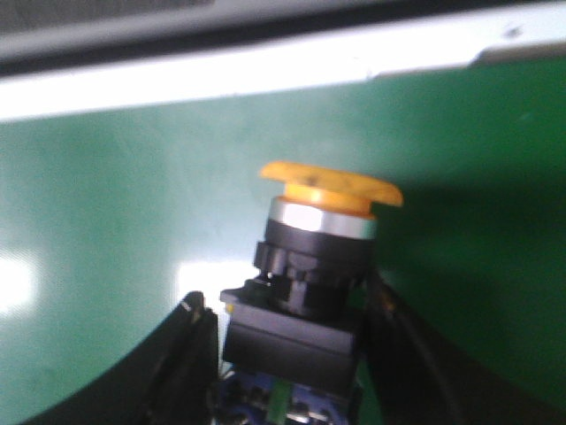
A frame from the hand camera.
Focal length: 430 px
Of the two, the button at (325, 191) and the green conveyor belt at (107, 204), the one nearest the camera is the button.
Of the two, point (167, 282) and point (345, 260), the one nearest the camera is point (345, 260).
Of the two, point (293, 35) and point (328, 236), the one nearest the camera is point (328, 236).
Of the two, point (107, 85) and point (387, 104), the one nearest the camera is point (387, 104).
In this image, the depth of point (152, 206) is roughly 18.3 centimetres.
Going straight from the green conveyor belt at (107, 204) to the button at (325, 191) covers 12.2 centimetres.
